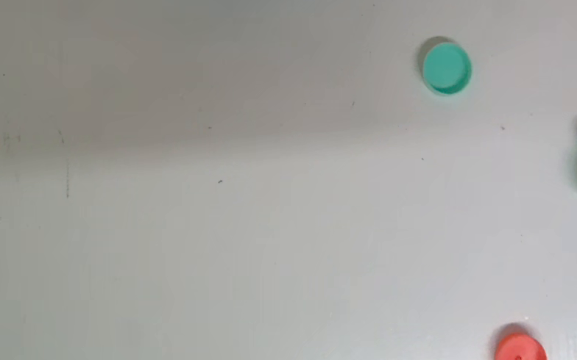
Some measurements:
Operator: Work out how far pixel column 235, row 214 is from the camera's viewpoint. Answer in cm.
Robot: 26.4
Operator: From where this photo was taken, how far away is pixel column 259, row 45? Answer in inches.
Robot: 10.3
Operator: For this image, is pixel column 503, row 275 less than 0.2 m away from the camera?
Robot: no
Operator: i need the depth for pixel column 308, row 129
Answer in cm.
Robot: 25.9
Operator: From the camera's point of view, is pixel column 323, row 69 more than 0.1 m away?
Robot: yes
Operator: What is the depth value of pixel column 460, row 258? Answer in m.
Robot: 0.249
